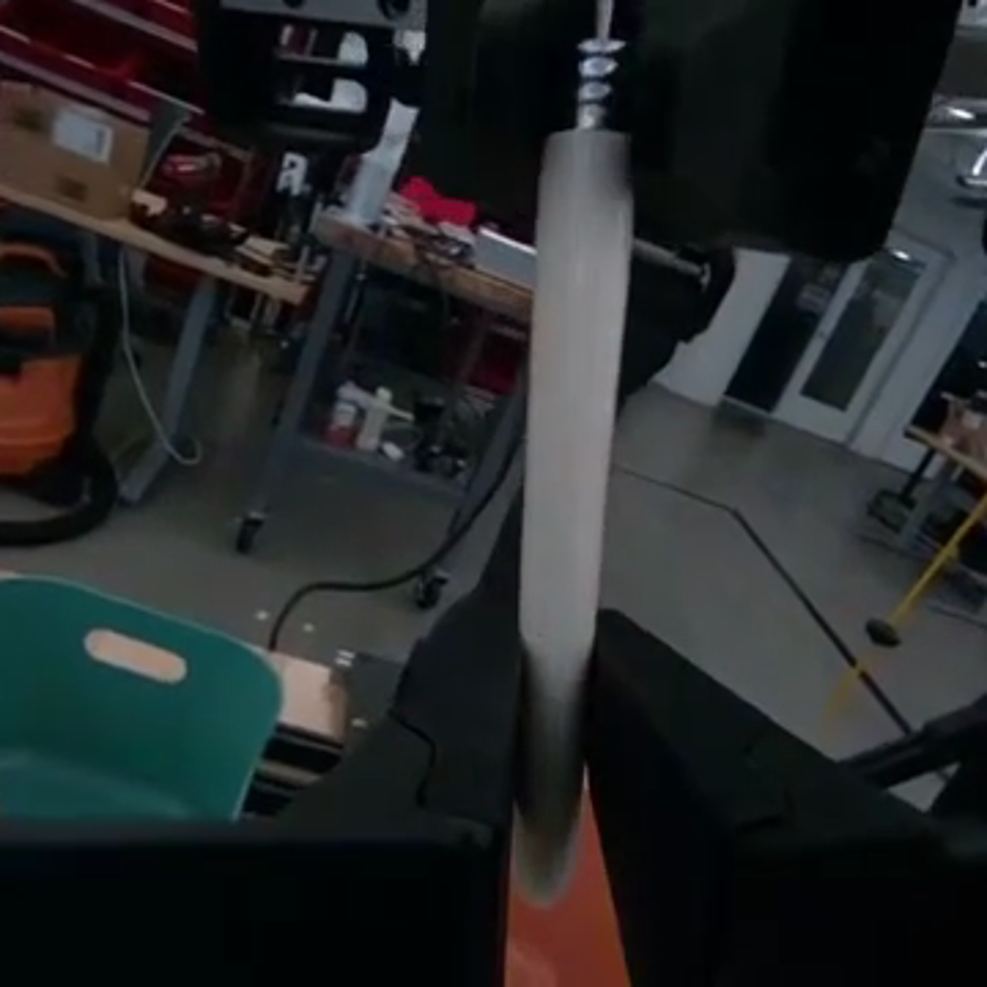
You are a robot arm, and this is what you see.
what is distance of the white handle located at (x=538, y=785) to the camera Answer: roughly 9.8 centimetres
